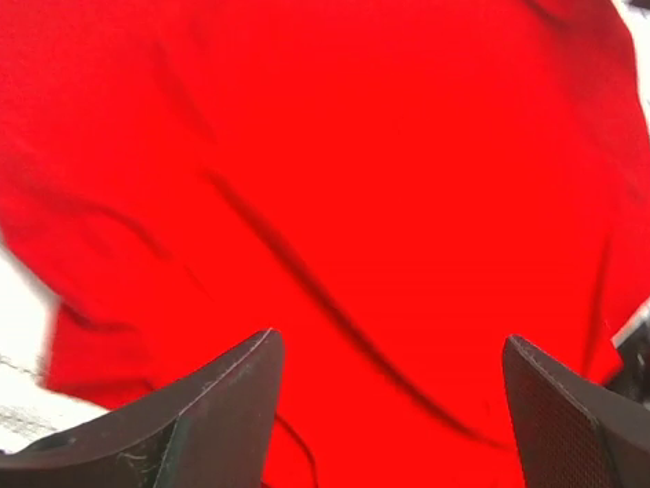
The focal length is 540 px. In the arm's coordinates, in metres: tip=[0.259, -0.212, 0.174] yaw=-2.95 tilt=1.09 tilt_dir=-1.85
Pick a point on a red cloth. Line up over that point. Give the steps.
Red cloth: at (417, 108)
Spot straight below the gripper: (188, 320)
Gap right in the image ≈ 0.147 m
Gap up in the image ≈ 0.137 m
Image right, in the arm's axes = (cos(yaw), sin(yaw)) = (cos(-2.95), sin(-2.95)) = (-0.982, -0.190)
Image up, in the arm's axes = (-sin(yaw), cos(yaw)) = (0.190, -0.982)
Move = gap right * image right + gap up * image up = 0.147 * (-0.982, -0.190) + 0.137 * (0.190, -0.982) = (-0.118, -0.162) m
Target = tip + move = (0.259, -0.212) + (-0.118, -0.162) = (0.141, -0.374) m
Length of the move = sqrt((-0.118)^2 + (-0.162)^2) = 0.200 m
Lined up to begin with (within 0.02 m)? 0.200 >= 0.02, so no
